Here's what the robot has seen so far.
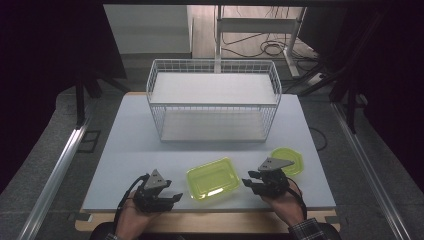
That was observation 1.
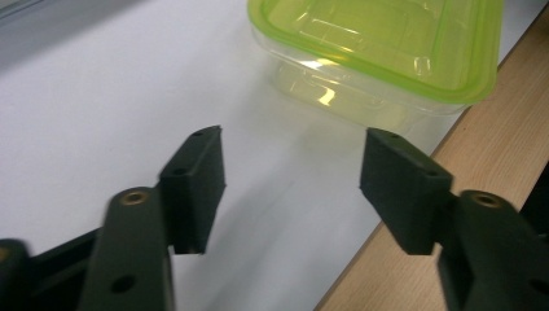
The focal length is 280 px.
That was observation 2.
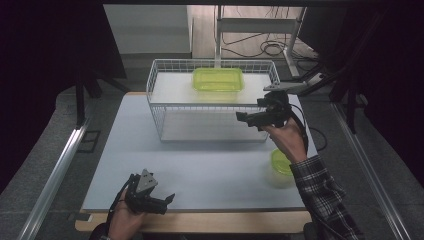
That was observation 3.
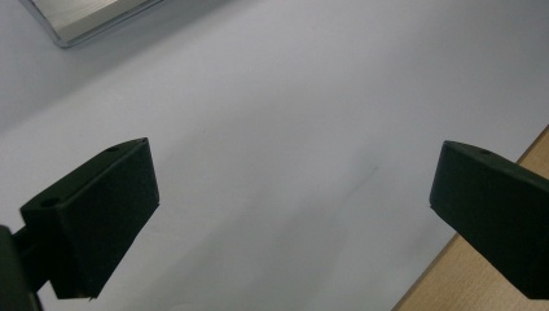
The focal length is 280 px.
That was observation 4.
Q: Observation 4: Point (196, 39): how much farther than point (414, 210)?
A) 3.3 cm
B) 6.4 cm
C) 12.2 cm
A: B
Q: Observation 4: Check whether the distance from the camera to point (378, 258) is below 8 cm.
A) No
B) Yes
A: A
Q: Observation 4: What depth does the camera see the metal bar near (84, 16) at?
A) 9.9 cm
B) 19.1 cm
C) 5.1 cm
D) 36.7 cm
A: B
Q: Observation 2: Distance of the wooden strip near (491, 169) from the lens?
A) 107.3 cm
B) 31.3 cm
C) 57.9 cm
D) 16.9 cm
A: D
